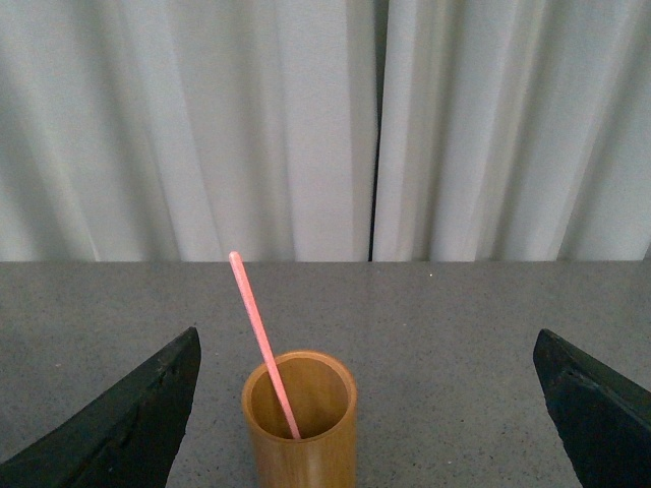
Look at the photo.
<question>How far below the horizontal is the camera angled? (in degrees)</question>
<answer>29</answer>
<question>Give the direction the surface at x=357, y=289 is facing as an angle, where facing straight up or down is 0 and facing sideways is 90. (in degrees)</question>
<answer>0</answer>
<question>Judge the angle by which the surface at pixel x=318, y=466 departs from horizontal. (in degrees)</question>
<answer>88</answer>
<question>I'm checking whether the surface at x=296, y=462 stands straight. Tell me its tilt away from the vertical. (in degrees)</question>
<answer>2</answer>
